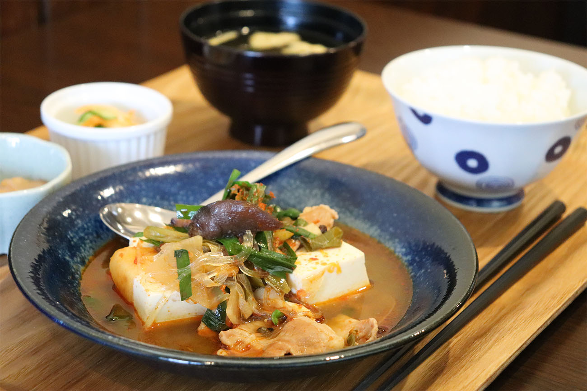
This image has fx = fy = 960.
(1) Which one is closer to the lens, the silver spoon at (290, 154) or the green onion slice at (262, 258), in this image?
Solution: The green onion slice.
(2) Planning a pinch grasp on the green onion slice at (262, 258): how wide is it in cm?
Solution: 1 centimetre.
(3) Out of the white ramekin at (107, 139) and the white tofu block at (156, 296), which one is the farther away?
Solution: The white ramekin.
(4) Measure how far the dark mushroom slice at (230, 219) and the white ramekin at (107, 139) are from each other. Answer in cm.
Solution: 12 centimetres.
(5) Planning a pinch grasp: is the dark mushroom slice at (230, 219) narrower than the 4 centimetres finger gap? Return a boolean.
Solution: True
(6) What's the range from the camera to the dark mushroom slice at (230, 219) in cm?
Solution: 44 centimetres.
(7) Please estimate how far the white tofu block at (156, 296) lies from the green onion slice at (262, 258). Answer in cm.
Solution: 5 centimetres.
